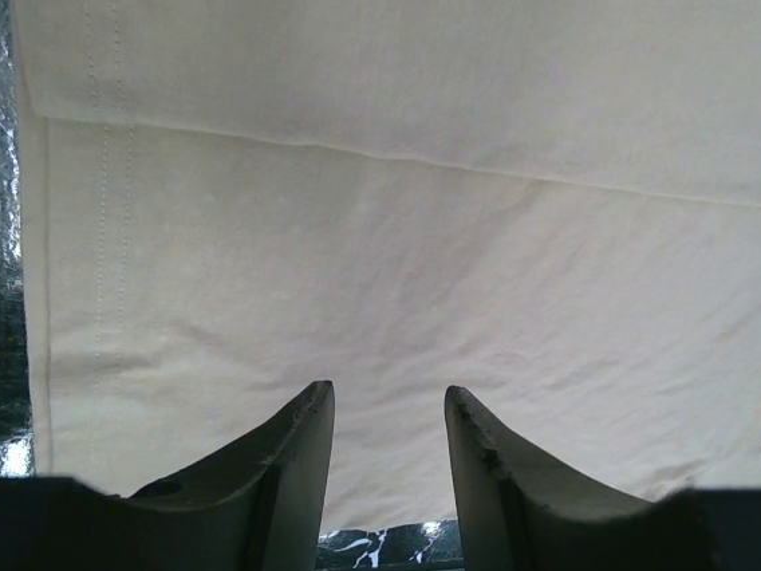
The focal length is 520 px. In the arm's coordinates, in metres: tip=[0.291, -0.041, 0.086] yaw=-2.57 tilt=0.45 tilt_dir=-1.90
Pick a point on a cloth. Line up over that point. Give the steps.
Cloth: pixel (374, 237)
Where the gripper would land: (325, 275)
Offset right in the image: about 0.020 m
Offset up in the image: about 0.013 m
Image right, in the arm's axes = (cos(yaw), sin(yaw)) = (cos(-2.57), sin(-2.57)) = (-0.841, -0.541)
Image up, in the arm's axes = (-sin(yaw), cos(yaw)) = (0.541, -0.841)
Move = offset right * image right + offset up * image up = 0.020 * (-0.841, -0.541) + 0.013 * (0.541, -0.841) = (-0.010, -0.022) m
Goal = tip + move = (0.291, -0.041) + (-0.010, -0.022) = (0.281, -0.063) m
Distance to move = sqrt((-0.010)^2 + (-0.022)^2) = 0.024 m
Lined up before the move (within 0.02 m)? 0.024 >= 0.02, so no
